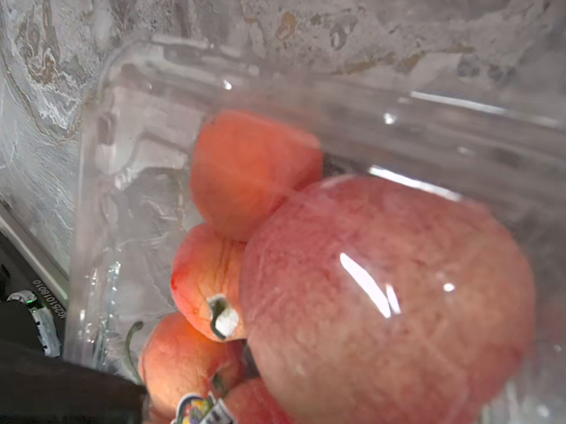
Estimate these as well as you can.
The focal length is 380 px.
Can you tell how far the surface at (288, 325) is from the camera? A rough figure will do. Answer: about 8 cm
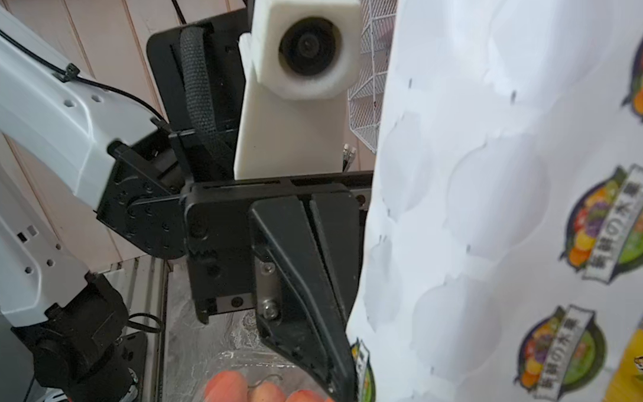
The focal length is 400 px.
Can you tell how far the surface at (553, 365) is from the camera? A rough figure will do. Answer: about 8 cm
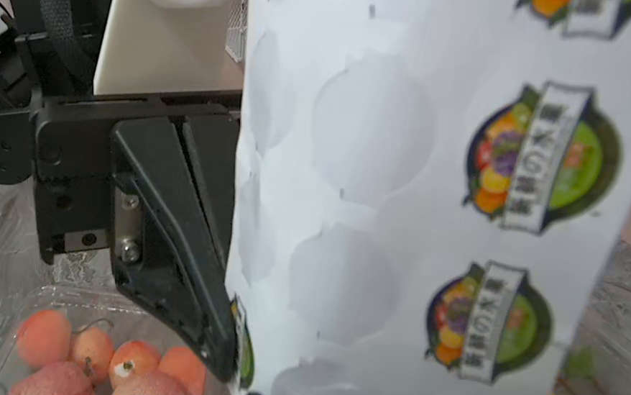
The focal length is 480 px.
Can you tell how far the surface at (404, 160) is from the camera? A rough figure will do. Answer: about 8 cm
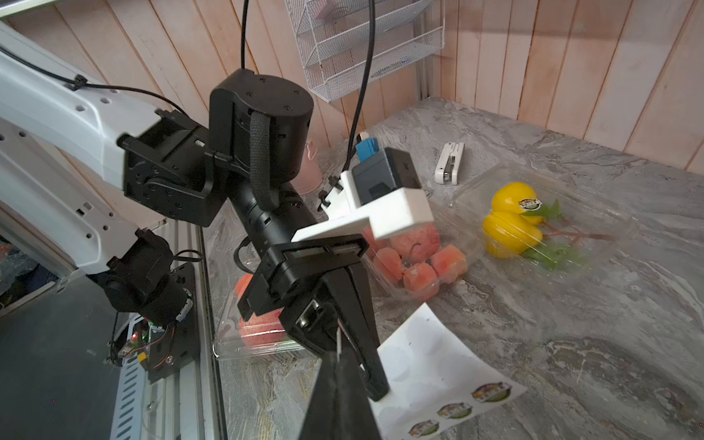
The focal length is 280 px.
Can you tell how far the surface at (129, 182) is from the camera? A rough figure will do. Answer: about 21 cm
